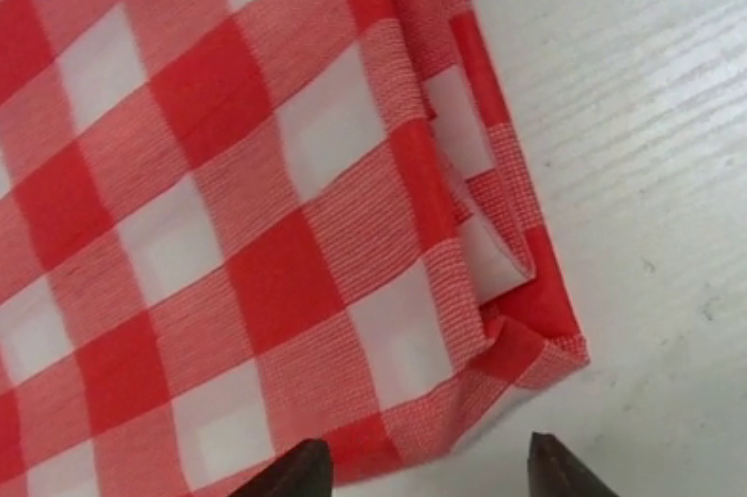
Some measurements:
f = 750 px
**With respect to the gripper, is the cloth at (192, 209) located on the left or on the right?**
Left.

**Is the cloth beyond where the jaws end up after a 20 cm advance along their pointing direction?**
No.

